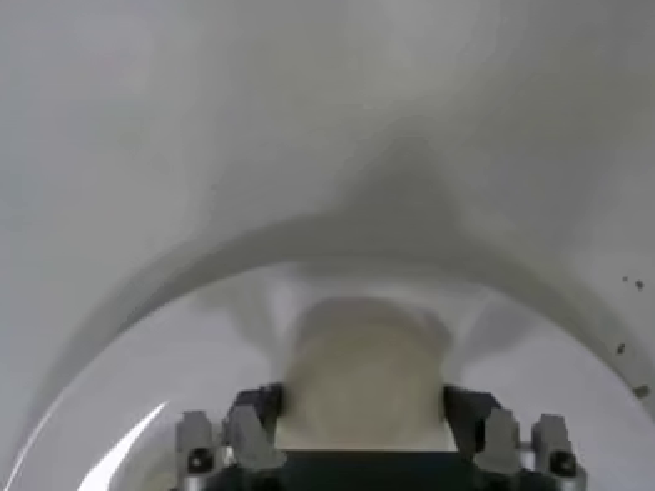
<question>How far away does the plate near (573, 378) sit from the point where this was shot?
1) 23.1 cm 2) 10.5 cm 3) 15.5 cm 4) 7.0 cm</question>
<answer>1</answer>
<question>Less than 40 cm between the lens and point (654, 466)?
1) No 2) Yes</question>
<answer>2</answer>
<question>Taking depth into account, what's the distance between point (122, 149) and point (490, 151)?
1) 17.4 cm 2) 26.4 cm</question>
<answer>1</answer>
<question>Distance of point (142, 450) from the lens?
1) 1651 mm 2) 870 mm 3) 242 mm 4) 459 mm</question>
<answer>3</answer>
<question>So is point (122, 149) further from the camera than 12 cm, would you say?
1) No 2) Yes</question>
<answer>2</answer>
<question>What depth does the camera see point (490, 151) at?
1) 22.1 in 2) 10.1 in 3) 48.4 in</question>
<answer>2</answer>
